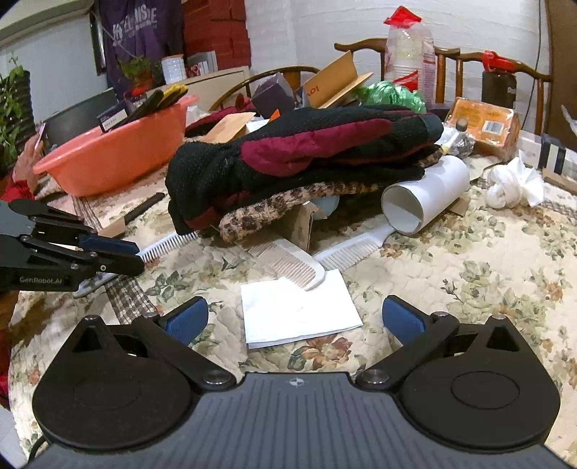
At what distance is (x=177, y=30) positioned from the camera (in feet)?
4.554

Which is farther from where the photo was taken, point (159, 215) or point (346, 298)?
point (159, 215)

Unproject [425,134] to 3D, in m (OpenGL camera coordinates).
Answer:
(0.094, 0.072, -0.172)

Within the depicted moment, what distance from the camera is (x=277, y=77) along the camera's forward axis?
0.457 metres

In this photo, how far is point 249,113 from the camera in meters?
0.379

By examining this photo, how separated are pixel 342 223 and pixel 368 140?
0.263 feet

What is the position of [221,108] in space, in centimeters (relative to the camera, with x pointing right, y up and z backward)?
(-42.5, 70.1, -135.8)

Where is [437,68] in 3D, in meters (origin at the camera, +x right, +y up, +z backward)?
(0.487, 0.575, -0.714)

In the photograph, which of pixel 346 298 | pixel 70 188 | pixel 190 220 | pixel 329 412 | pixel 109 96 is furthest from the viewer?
pixel 109 96

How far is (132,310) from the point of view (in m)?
0.168

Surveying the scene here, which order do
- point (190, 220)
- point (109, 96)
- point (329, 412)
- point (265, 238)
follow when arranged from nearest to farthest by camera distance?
point (329, 412), point (190, 220), point (265, 238), point (109, 96)

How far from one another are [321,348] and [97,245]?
183 mm

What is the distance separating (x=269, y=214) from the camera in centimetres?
17.7

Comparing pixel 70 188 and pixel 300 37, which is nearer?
pixel 70 188

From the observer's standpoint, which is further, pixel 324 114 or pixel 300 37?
pixel 300 37

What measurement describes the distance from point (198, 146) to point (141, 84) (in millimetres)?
1516

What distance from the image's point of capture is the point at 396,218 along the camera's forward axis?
20.2 cm

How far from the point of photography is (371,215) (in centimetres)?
22.9

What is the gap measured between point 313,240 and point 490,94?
404mm

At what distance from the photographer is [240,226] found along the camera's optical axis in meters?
0.179

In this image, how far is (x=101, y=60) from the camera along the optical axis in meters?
1.173

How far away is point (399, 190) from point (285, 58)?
1.605m

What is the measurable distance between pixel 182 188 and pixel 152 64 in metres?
1.593
